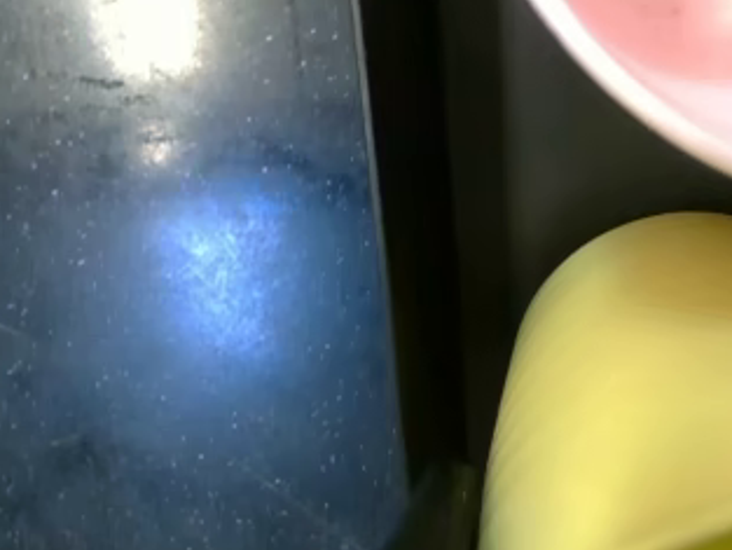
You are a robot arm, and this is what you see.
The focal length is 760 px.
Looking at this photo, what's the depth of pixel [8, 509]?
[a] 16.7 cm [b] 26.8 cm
a
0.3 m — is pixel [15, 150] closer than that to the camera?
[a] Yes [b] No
a
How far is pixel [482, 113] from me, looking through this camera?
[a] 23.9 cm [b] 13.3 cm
b
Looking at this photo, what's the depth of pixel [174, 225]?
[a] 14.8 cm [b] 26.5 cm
a
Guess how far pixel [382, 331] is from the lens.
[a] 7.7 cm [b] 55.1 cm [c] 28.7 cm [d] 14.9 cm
d
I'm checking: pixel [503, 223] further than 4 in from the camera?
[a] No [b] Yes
b
